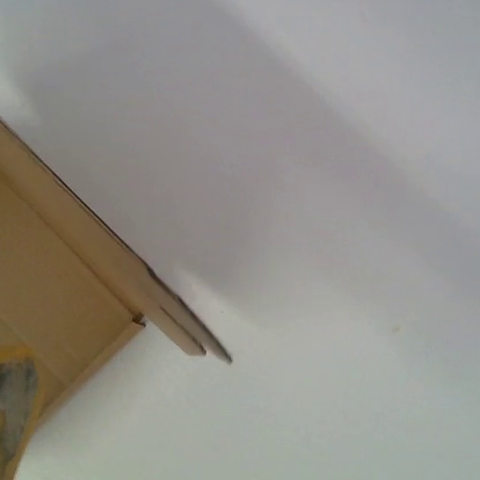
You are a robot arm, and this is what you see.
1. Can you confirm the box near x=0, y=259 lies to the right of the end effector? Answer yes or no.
no
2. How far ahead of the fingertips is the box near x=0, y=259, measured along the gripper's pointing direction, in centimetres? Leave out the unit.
15.5
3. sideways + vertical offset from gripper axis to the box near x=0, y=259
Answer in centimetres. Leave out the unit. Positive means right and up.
-15.5, -7.4
